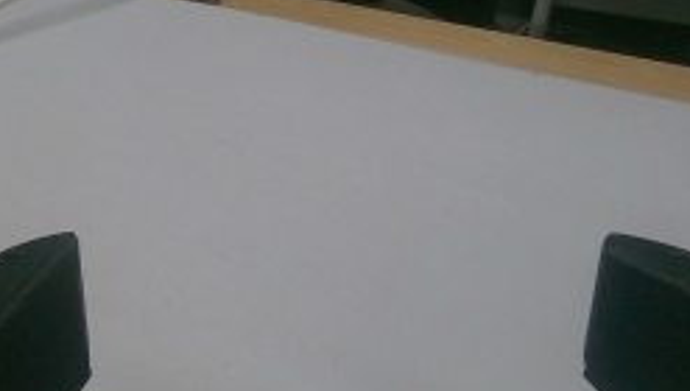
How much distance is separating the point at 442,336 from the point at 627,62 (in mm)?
305

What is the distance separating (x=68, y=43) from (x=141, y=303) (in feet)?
0.878

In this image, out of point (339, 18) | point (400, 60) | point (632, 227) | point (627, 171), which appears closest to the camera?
point (632, 227)

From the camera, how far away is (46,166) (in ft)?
0.961

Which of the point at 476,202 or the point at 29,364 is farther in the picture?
the point at 476,202

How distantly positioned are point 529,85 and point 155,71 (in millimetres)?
232

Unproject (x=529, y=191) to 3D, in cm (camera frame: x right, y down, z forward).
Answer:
(8.5, -0.2, 29.7)

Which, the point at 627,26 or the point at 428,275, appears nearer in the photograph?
the point at 428,275

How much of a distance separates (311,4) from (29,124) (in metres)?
0.276

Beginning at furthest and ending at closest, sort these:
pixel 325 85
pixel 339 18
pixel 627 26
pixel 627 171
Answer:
1. pixel 627 26
2. pixel 339 18
3. pixel 325 85
4. pixel 627 171

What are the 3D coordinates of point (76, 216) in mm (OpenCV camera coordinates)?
(-122, 9, 264)

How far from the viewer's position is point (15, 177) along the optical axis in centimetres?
28.4

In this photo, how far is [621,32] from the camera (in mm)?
1735

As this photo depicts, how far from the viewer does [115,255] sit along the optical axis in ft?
0.802

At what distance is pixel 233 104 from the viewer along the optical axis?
1.152 feet

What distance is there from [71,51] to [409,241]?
11.10 inches

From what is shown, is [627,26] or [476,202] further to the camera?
[627,26]

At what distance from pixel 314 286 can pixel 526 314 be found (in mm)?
80

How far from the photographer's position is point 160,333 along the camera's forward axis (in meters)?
0.213

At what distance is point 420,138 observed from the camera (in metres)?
0.330

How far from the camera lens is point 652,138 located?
342 mm

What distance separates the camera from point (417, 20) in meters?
0.498

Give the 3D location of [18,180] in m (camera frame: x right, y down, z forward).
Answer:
(-0.162, -0.008, 0.283)
